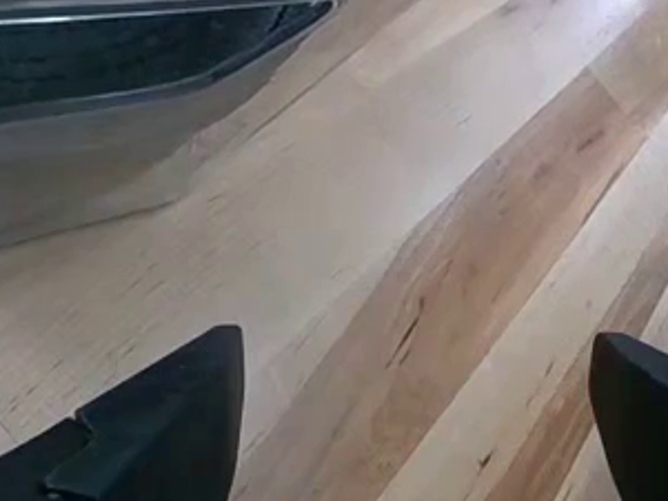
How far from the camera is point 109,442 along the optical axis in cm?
7.0

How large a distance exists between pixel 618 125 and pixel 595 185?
4.4cm

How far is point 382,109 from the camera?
9.23 inches

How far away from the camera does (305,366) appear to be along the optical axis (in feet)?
0.60

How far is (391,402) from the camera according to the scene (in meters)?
0.19

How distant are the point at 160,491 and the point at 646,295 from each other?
9.40 inches

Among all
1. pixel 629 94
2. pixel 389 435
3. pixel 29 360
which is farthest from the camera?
pixel 629 94

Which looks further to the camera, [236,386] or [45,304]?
[45,304]

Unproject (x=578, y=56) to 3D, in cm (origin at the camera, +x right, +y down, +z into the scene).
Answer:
(10.8, -8.6, 31.2)

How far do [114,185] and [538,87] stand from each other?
7.17 inches

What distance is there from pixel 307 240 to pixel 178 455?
124mm

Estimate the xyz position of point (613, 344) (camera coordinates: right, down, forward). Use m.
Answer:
(0.039, 0.013, 0.099)

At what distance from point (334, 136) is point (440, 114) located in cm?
4.9

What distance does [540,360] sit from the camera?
22.6 centimetres

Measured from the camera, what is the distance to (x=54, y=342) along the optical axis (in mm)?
153

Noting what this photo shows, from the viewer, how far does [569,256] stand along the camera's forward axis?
25.4 centimetres

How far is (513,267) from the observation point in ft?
0.78

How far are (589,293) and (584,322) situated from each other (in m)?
0.01

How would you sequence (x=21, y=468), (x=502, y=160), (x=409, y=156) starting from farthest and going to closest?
1. (x=502, y=160)
2. (x=409, y=156)
3. (x=21, y=468)

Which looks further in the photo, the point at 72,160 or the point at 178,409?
the point at 72,160

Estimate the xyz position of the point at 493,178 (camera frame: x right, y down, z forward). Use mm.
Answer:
(56, -25, 250)

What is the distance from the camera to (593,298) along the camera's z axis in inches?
9.91

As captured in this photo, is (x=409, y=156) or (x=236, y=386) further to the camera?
(x=409, y=156)
